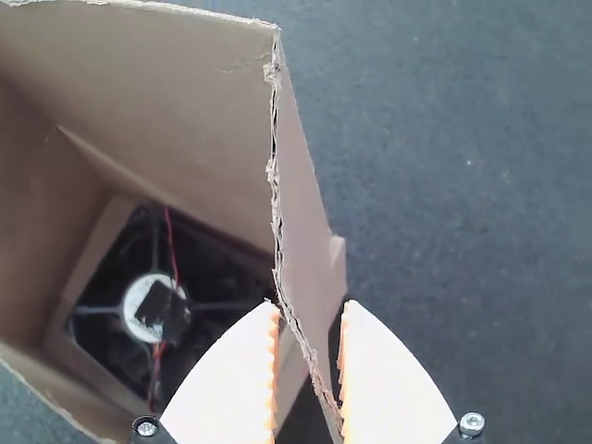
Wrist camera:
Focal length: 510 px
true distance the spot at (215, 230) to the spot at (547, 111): 24.8 centimeters
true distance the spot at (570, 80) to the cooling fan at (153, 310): 34.3 centimeters
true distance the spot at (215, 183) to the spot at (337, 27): 21.2 centimeters
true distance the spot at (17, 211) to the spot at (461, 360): 26.3 centimeters
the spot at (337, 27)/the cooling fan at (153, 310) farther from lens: the spot at (337, 27)
